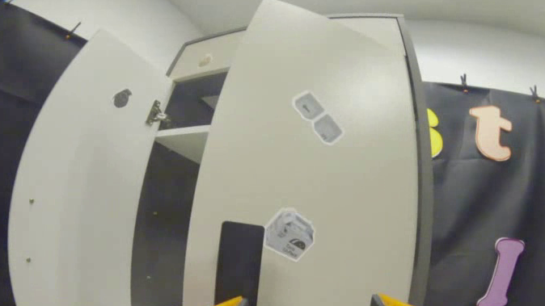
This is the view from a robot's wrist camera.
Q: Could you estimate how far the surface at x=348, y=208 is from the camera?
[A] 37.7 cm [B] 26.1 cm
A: [B]
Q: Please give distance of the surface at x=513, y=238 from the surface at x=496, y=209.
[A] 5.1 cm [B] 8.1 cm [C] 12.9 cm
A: [C]
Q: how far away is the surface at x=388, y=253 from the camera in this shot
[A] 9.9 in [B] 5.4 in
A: [A]
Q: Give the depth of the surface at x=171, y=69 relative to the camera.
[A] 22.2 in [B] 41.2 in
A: [A]
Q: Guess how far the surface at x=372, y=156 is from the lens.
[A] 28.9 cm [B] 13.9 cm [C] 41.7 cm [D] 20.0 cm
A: [A]
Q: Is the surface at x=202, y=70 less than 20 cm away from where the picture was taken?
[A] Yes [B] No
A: [B]
